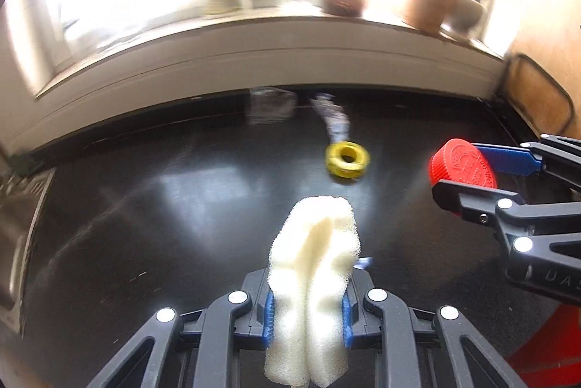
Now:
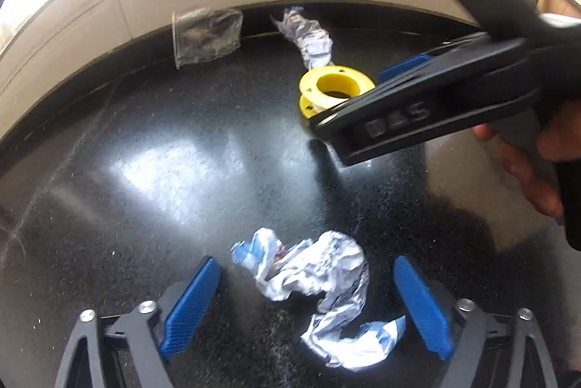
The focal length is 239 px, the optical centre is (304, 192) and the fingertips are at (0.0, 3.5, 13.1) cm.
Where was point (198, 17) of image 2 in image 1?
[267, 95]
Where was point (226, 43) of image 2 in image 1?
[282, 113]
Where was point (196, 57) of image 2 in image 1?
[261, 119]
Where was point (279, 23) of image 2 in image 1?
[312, 100]
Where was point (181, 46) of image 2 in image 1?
[254, 112]
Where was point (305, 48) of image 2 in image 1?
[330, 126]
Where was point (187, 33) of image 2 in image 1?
[259, 104]
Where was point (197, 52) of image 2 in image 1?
[262, 116]
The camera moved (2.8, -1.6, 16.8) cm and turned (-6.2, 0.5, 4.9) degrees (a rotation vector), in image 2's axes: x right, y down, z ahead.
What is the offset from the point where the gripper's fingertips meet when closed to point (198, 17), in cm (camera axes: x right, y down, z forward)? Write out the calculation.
Same point in image 1: (267, 95)
Lens distortion: too large to triangulate
Estimated depth ≈ 17.1 cm
Right of the camera ≈ -10.4 cm
Down from the camera ≈ -17.3 cm
From the fingertips = (right, down, depth) - fingertips = (-10.4, -17.3, 17.1) - (0.0, 3.5, 13.1) = (-10.4, -20.8, 4.0) cm
Would closing now pinch that exact spot? no
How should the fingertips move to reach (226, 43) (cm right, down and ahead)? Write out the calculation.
Same point in image 1: (282, 113)
Lens distortion: too large to triangulate
Estimated depth ≈ 20.4 cm
Right of the camera ≈ -8.1 cm
Down from the camera ≈ -15.6 cm
From the fingertips = (right, down, depth) - fingertips = (-8.1, -15.6, 20.4) - (0.0, 3.5, 13.1) = (-8.1, -19.1, 7.3) cm
Would closing now pinch that exact spot? no
